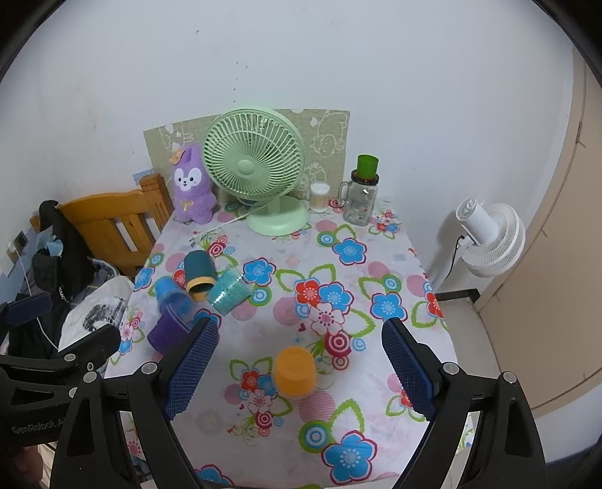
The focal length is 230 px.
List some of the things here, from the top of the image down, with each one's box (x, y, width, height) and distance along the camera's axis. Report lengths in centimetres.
green desk fan: [202, 109, 107, 127]; 39.7 cm
purple plush toy: [170, 144, 47, 80]; 58.8 cm
glass jar: [338, 170, 41, 56]; 57.4 cm
wooden chair: [59, 174, 114, 103]; 60.7 cm
cotton swab container: [309, 182, 21, 31]; 62.3 cm
cotton swab container: [206, 267, 46, 48]; 41.1 cm
blue plastic cup: [155, 276, 39, 44]; 38.2 cm
purple cup: [147, 305, 43, 50]; 34.5 cm
orange cup: [272, 346, 45, 52]; 28.6 cm

